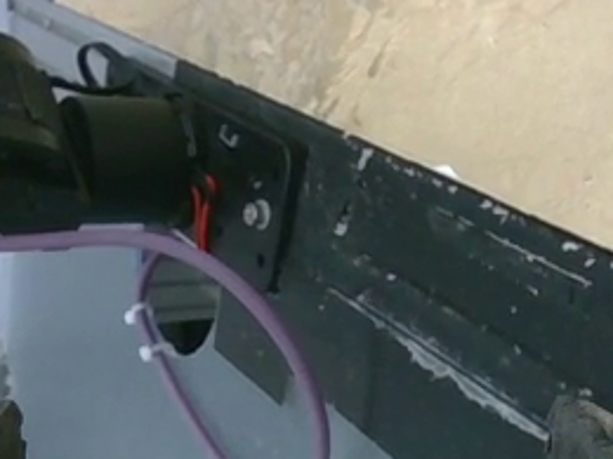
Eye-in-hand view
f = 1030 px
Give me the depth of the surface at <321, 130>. Looking through the camera, the surface at <321, 130> is about 43.4 cm away.
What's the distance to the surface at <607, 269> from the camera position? By my estimate, the surface at <607, 269> is 31.3 cm from the camera.
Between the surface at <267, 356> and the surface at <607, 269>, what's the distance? As the crow flies, the surface at <267, 356> to the surface at <607, 269> is 19.6 cm.
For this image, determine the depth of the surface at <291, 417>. The surface at <291, 417> appears at a camera distance of 45.7 cm.
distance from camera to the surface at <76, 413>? The camera sees the surface at <76, 413> at a depth of 67.8 cm.
